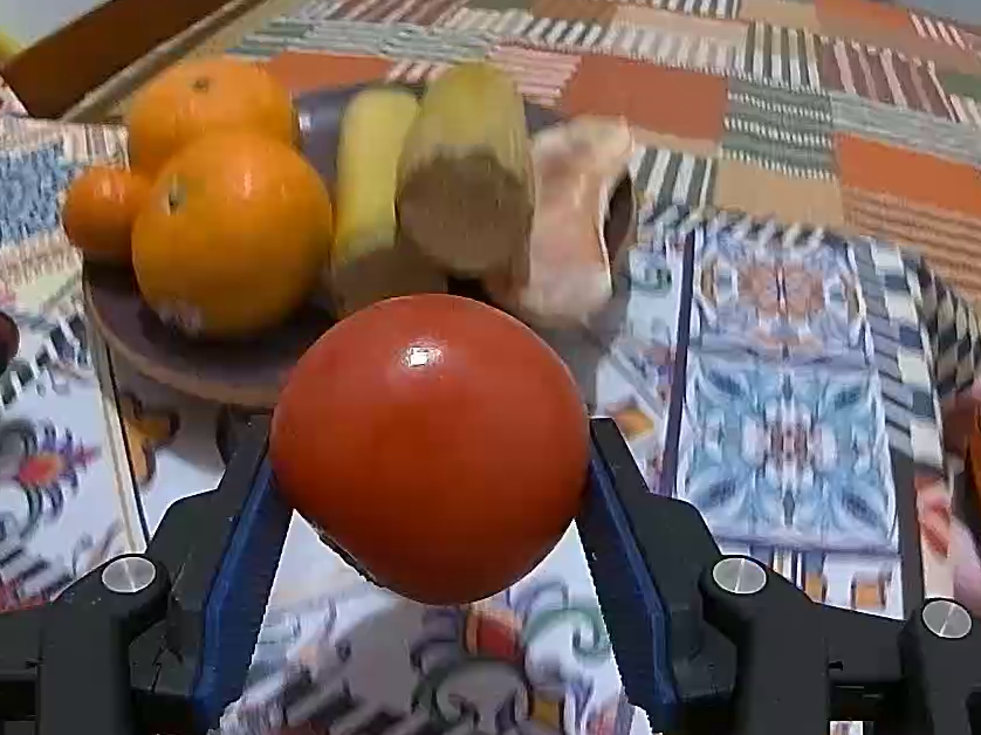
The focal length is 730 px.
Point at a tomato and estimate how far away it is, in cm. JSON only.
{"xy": [431, 434], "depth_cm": 9.4}
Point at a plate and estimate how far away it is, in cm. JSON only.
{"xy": [242, 371], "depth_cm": 20.1}
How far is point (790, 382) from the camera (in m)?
0.201
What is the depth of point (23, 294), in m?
0.266
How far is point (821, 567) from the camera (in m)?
0.151
